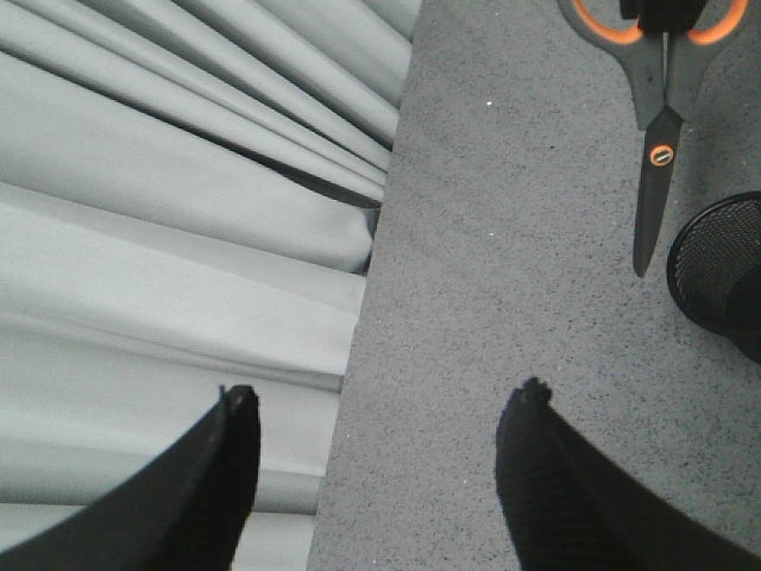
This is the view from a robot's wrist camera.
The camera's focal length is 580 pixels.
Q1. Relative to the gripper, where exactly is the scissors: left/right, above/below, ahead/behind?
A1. The arm brings its fingertips to the scissors by translating the gripper 13.7 cm right, 5.0 cm up and 19.2 cm forward.

